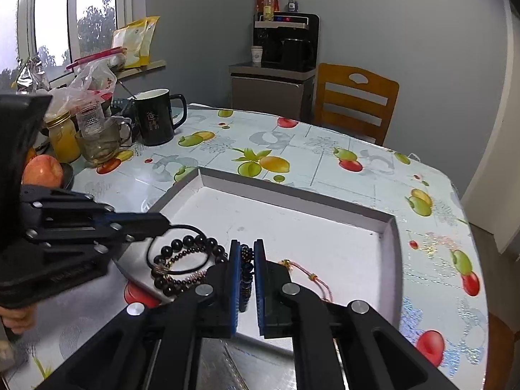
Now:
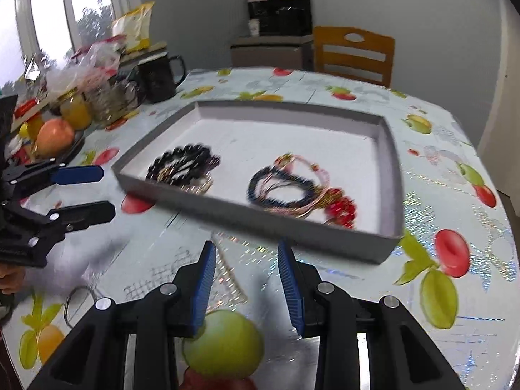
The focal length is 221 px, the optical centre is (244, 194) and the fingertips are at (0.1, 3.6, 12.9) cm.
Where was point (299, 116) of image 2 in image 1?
[308, 204]
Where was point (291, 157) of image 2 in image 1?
[289, 264]
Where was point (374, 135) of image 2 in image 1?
[380, 230]
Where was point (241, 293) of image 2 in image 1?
out of view
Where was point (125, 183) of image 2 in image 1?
[128, 275]
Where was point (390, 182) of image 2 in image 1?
[391, 294]
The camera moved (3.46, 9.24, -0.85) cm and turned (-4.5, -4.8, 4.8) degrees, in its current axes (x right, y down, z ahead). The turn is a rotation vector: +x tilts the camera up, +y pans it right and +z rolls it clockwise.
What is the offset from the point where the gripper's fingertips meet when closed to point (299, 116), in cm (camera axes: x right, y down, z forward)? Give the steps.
In image 1: (308, 204)
Lens distortion: too large to triangulate
Estimated depth ≈ 28.7 cm
Right of the camera ≈ 7.6 cm
Down from the camera ≈ -10.9 cm
From the fingertips = (right, down, depth) − fingertips = (7.6, -10.9, 28.7) − (0.1, 3.6, 12.9) = (7.5, -14.5, 15.8) cm
Would closing now pinch that exact spot? no
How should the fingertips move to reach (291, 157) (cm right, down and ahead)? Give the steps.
In image 1: (289, 264)
Lens distortion: small
Without the rotation = (289, 264) rotated by (4.5, 4.8, -4.8) degrees = (313, 242)
Shift in y = 242 − 157 = 85 px
Pixels from centre = 242 − 194 = 48 px
Depth = (focal length × move down − pixels from centre × move ahead) ÷ shift = (221 × 9.24 − 48 × (-0.85)) ÷ 85 = (2042.04 − (-40.8)) ÷ 85 = 2082.84 ÷ 85 = 24.5 cm
Right of the camera = (x − centre x) × depth ÷ focal length = (291 − 244) × 24.5 ÷ 221 = 5.2 cm
Down from the camera = (y − centre y) × depth ÷ focal length = (157 − 194) × 24.5 ÷ 221 = -4.1 cm
From the fingertips = (right, down, depth) − fingertips = (5.2, -4.1, 24.5) − (0.1, 3.6, 12.9) = (5.1, -7.7, 11.6) cm
Would closing now pinch that exact spot? no
